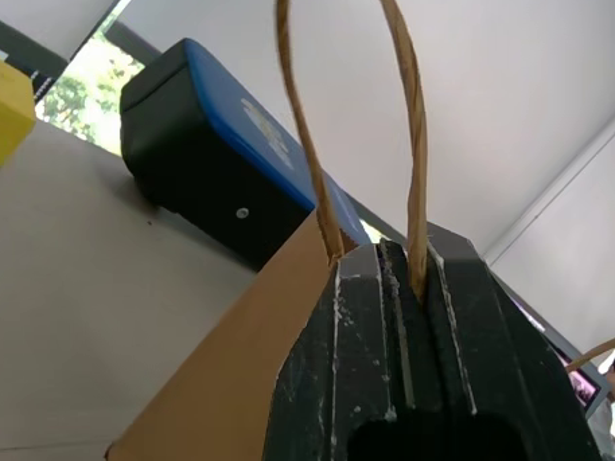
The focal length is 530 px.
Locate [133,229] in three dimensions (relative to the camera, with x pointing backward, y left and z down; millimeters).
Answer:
(-500, 158, -2)

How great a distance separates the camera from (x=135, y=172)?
0.512 meters

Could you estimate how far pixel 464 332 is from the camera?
6.2 cm

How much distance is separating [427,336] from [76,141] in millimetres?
578

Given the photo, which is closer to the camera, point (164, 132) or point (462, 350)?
point (462, 350)

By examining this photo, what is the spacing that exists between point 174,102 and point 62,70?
30.1 cm

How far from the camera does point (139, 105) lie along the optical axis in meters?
0.534

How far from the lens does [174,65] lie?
0.528 metres

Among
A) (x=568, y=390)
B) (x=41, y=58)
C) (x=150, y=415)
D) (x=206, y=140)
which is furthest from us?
(x=41, y=58)

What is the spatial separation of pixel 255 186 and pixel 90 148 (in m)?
0.193

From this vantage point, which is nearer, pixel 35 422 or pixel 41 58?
pixel 35 422

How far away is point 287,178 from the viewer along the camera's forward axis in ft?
1.800

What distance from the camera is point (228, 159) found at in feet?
1.654

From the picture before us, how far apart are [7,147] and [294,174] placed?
0.888 feet

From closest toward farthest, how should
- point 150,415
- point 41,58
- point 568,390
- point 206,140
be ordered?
1. point 568,390
2. point 150,415
3. point 206,140
4. point 41,58

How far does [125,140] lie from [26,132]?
112 millimetres

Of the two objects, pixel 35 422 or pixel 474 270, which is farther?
pixel 35 422

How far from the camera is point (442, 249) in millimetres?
76

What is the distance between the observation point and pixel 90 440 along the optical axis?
0.867 feet

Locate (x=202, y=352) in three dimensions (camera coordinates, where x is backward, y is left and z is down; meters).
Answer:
(-0.220, 0.042, 0.050)

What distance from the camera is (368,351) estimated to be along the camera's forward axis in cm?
6.2

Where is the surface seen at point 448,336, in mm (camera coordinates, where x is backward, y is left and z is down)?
(-62, -17, 13)

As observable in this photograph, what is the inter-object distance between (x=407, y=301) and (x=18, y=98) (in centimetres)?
44.3
